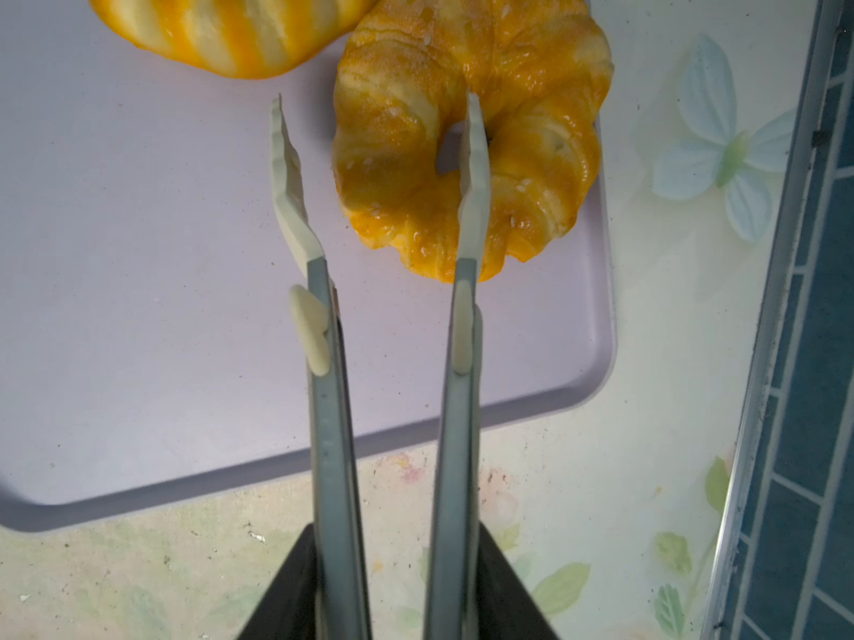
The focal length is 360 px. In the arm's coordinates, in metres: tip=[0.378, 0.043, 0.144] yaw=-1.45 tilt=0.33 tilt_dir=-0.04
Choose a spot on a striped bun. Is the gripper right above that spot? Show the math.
Striped bun: pixel (229, 33)
Going straight down, the gripper lands at: (374, 392)
Gap right in the picture ≈ -0.063 m
Gap up in the picture ≈ 0.164 m
Picture right, in the arm's axes = (cos(yaw), sin(yaw)) = (cos(-1.45), sin(-1.45)) = (0.121, -0.993)
Picture up, in the arm's axes = (-sin(yaw), cos(yaw)) = (0.993, 0.121)
Move = gap right × picture right + gap up × picture up = -0.063 × (0.121, -0.993) + 0.164 × (0.993, 0.121) = (0.155, 0.082) m
New position = tip + move = (0.378, 0.043) + (0.155, 0.082) = (0.533, 0.125) m
Distance to move = √(0.155² + 0.082²) = 0.175 m
Lined up (within 0.02 m)? 0.175 ≥ 0.02, so no
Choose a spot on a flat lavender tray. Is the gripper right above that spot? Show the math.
Flat lavender tray: pixel (90, 278)
Going straight down, the gripper lands at: (374, 392)
Gap right in the picture ≈ -0.155 m
Gap up in the picture ≈ 0.066 m
Picture right, in the arm's axes = (cos(yaw), sin(yaw)) = (cos(-1.45), sin(-1.45)) = (0.121, -0.993)
Picture up, in the arm's axes = (-sin(yaw), cos(yaw)) = (0.993, 0.121)
Move = gap right × picture right + gap up × picture up = -0.155 × (0.121, -0.993) + 0.066 × (0.993, 0.121) = (0.047, 0.162) m
New position = tip + move = (0.378, 0.043) + (0.047, 0.162) = (0.425, 0.205) m
Distance to move = √(0.047² + 0.162²) = 0.169 m
Lined up (within 0.02 m)? 0.169 ≥ 0.02, so no
